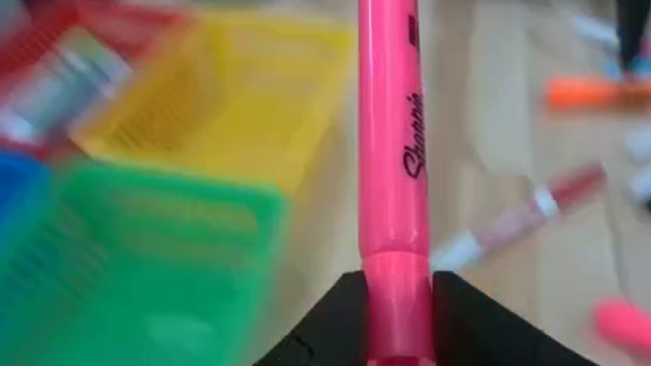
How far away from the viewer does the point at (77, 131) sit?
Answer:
26.7 cm
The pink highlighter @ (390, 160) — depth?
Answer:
11.6 cm
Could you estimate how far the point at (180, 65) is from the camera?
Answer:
32.8 cm
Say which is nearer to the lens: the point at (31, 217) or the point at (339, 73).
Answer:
the point at (31, 217)
